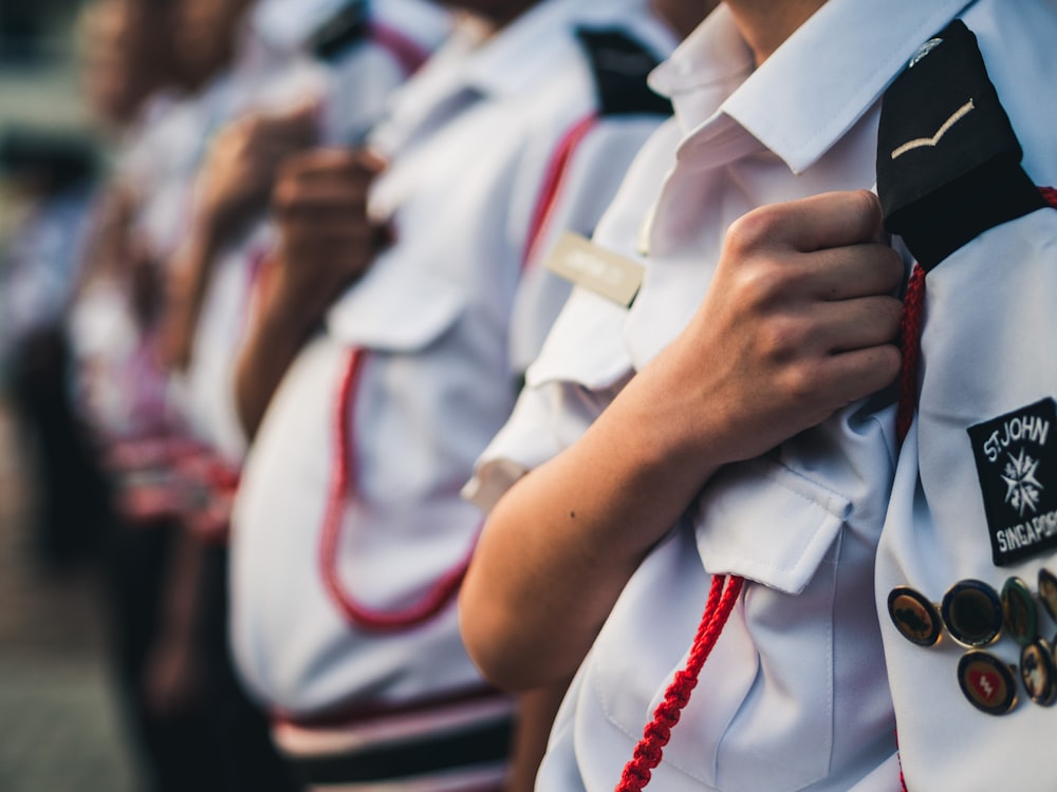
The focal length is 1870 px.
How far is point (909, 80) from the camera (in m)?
0.84
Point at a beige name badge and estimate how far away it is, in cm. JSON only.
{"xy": [596, 268], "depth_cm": 102.7}
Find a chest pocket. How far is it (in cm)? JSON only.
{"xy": [397, 307], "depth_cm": 132.5}
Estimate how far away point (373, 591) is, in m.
1.31
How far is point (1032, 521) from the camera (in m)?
0.75
